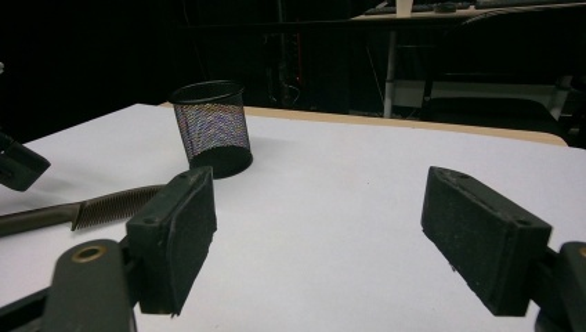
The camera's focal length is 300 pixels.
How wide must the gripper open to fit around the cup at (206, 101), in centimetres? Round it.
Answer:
8 centimetres
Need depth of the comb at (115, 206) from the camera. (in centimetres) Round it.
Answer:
32 centimetres
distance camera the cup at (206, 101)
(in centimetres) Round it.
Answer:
31 centimetres
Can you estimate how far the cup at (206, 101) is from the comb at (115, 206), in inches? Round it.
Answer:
6 inches
